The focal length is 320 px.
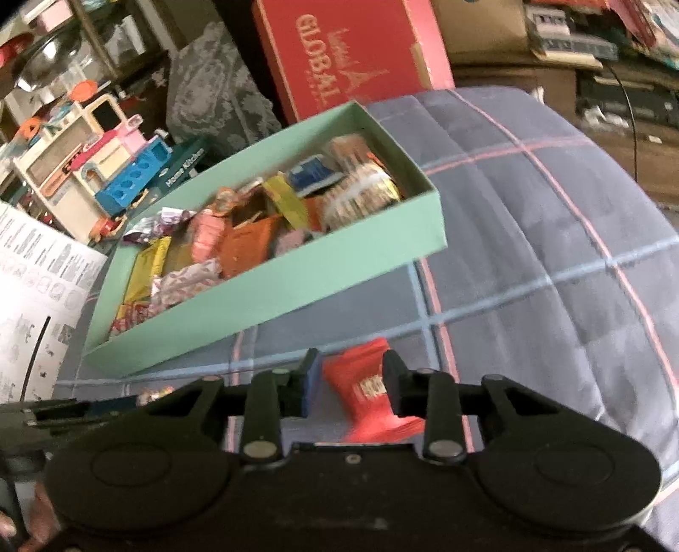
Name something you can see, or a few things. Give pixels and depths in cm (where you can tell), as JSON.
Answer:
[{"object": "printed sheet", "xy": [34, 289]}, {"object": "red cardboard box", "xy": [352, 60], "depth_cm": 48.6}, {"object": "red snack packet", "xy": [365, 387]}, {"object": "green box", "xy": [297, 276], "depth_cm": 23.3}]

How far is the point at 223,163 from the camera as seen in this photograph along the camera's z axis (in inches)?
14.92

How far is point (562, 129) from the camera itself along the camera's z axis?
0.305 metres

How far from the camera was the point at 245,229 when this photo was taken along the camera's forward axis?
309 millimetres

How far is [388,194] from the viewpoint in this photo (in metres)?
0.226

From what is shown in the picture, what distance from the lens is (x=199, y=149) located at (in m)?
0.896

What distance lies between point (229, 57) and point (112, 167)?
51.2 centimetres

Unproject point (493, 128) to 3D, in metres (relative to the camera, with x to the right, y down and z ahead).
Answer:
(0.174, -0.187, 0.329)

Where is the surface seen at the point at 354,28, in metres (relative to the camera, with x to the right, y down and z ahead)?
(0.004, -0.464, 0.446)

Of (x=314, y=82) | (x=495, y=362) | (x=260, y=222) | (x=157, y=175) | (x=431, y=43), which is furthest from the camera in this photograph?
(x=157, y=175)

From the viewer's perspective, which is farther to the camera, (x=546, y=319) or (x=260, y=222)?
(x=260, y=222)

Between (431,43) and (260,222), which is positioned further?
(431,43)

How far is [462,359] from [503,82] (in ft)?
2.011

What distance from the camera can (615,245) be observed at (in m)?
0.192

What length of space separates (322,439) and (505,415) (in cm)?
15.4

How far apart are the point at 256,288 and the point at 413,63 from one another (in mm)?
500

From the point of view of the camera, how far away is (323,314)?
0.816ft

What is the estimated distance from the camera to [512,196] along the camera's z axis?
10.04 inches
